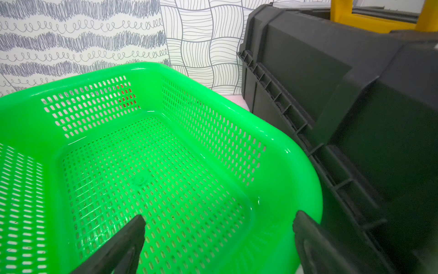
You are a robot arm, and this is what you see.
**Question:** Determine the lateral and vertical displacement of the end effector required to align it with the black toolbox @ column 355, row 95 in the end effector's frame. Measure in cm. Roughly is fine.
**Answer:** Right by 9 cm; up by 6 cm

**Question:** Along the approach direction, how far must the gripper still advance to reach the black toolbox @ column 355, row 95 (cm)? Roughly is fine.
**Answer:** 4 cm

